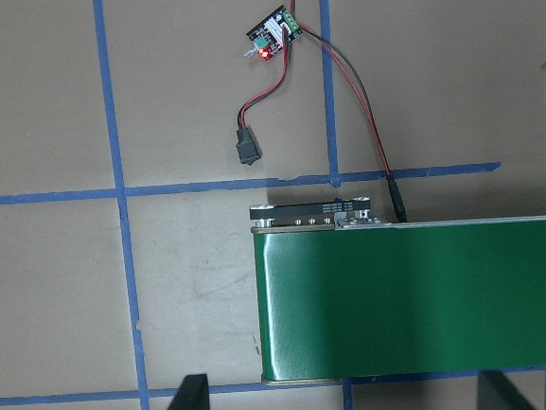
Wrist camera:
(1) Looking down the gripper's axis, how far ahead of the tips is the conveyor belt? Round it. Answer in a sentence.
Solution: The remaining forward travel before the fingers are even with the conveyor belt is 27 cm.
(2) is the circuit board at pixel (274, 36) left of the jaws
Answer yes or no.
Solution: yes
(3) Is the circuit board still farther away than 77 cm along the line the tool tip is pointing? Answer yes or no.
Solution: no
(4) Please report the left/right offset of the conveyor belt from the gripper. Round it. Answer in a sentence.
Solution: The side-to-side move that centers the gripper on the conveyor belt is 11 cm to the right.
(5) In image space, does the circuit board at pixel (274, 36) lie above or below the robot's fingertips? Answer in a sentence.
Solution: The circuit board at pixel (274, 36) appears above the robot's fingertips in the shot.
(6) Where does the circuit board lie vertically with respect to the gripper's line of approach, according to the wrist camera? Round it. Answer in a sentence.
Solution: To bring the jaws onto the circuit board vertically in the wrist view, the gripper should travel 22 cm up.
